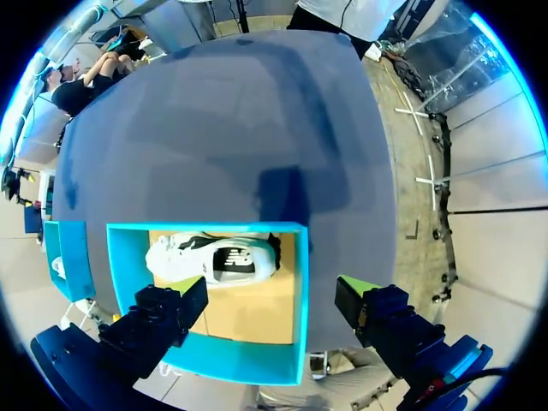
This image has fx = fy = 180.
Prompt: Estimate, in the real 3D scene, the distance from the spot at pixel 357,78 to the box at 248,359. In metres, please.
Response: 0.751 metres

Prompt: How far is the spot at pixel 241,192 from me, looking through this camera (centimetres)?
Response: 37.1 centimetres

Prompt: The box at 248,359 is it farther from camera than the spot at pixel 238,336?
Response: no

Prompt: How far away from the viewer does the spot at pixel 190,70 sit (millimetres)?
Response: 401 millimetres

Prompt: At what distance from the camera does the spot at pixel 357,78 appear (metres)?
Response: 0.368 metres

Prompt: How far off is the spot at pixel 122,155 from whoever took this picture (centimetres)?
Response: 40.3 centimetres

